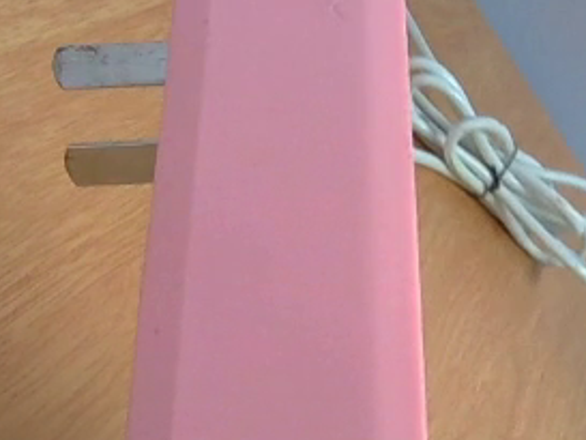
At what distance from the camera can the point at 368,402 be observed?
83 mm

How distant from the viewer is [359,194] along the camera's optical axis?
0.096 metres

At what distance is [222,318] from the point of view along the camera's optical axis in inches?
3.43

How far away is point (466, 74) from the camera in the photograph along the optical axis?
61.4 cm

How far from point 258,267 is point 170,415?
1.9cm

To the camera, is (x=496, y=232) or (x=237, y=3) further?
(x=496, y=232)

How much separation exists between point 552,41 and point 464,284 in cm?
34.6

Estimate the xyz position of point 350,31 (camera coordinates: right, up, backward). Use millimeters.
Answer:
(7, 23, -109)

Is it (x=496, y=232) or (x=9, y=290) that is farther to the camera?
(x=496, y=232)

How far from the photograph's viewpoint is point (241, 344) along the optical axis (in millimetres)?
86

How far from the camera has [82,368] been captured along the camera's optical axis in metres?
0.238

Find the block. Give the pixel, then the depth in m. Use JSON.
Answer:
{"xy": [275, 314], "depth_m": 0.088}

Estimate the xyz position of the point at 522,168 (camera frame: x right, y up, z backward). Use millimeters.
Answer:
(142, 31, -534)

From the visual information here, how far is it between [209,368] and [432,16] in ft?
1.866

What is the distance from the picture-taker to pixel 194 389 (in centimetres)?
8.3

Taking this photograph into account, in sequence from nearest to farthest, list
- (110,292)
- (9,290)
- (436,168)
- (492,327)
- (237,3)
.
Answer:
(237,3) < (9,290) < (110,292) < (492,327) < (436,168)

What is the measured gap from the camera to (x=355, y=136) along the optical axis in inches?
3.93
